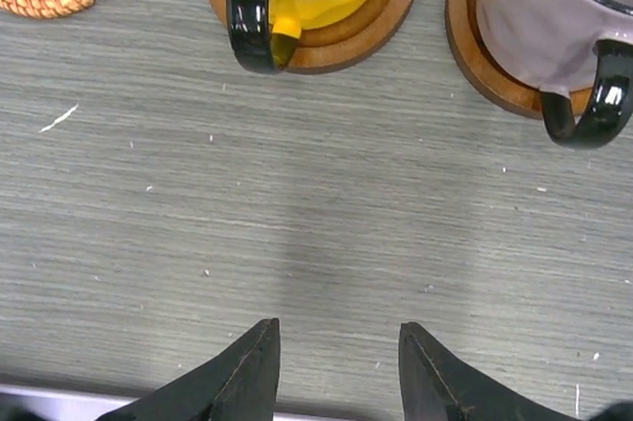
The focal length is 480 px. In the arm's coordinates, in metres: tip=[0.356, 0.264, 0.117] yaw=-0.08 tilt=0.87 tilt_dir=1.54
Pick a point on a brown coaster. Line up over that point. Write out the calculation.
Brown coaster: at (339, 45)
Going straight down, the gripper lands at: (352, 308)
Error right in the picture ≈ -0.004 m
Error up in the picture ≈ 0.130 m
Picture right, in the arm's axes = (cos(yaw), sin(yaw)) = (cos(-0.08), sin(-0.08)) = (0.997, -0.080)
Picture up, in the arm's axes = (-sin(yaw), cos(yaw)) = (0.080, 0.997)
Move = error right * picture right + error up * picture up = -0.004 * (0.997, -0.080) + 0.130 * (0.080, 0.997) = (0.006, 0.130) m
Goal = tip + move = (0.356, 0.264) + (0.006, 0.130) = (0.362, 0.394) m
Distance to move = sqrt(0.006^2 + 0.130^2) = 0.130 m
Lined up to begin with (within 0.02 m)? 0.130 >= 0.02, so no
